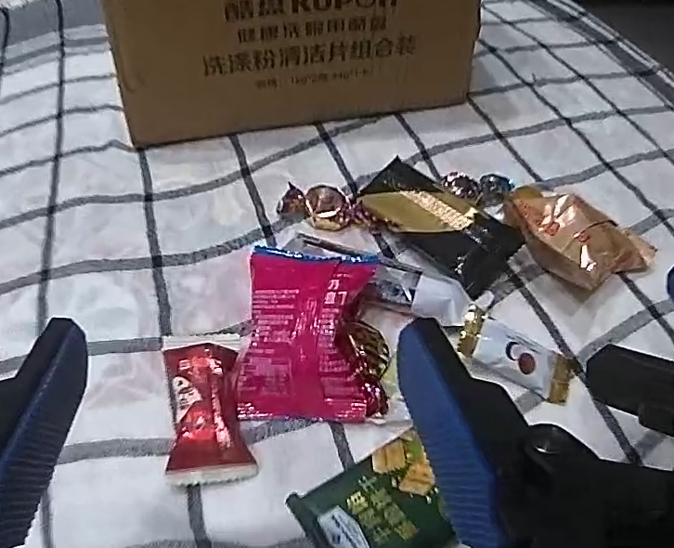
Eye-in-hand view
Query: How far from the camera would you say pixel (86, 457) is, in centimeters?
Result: 21.0 cm.
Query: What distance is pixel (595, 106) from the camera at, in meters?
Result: 0.398 m.
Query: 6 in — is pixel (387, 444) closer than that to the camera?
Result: No.
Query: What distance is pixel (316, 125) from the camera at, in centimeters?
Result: 36.7 cm.
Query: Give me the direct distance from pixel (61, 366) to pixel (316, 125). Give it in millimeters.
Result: 294 mm.
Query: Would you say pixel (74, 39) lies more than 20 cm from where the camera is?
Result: Yes.
